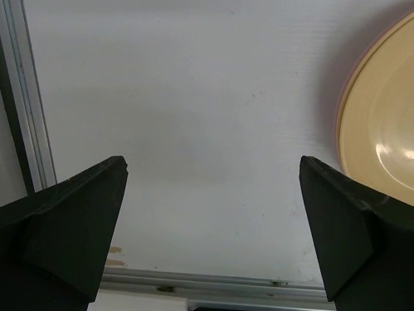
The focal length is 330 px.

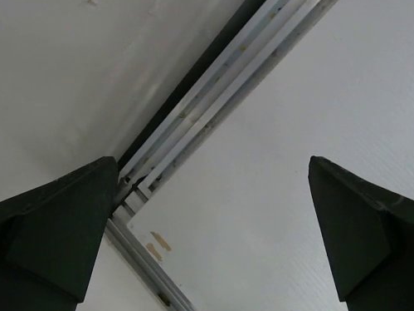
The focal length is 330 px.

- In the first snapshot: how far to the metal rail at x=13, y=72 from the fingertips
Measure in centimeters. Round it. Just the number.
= 29
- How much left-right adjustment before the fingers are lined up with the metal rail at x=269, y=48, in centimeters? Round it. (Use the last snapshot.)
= right by 5
